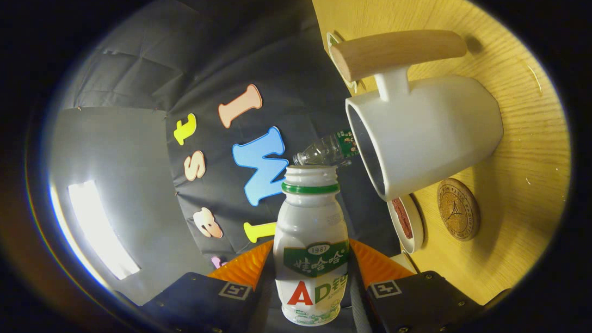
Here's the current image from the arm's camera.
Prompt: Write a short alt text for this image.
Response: Fisheye view of a gripper holding a white bottle beside a mug and colorful letters.

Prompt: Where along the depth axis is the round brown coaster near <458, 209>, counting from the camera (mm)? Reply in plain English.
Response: The round brown coaster near <458, 209> has a depth from the camera of 96 mm.

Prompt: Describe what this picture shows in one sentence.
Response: A gripper with orange fingers holds an open white bottle near a white mug, with a clear plastic bottle, a round brown coaster and colorful letters also in view.

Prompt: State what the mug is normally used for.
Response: Drinking beverages

